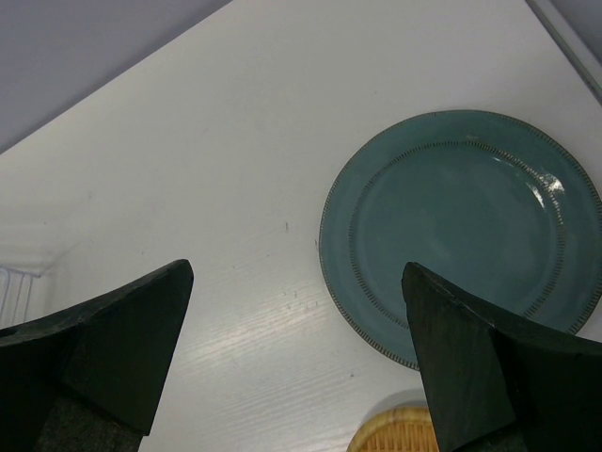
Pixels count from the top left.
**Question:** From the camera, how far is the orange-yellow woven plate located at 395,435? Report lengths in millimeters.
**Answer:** 288 mm

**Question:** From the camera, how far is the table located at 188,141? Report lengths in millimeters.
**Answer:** 431 mm

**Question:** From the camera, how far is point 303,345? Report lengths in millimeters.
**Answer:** 344 mm

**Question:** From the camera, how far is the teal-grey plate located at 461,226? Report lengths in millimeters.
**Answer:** 311 mm

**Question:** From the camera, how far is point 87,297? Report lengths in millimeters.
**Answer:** 438 mm

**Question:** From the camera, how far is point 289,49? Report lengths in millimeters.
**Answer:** 408 mm

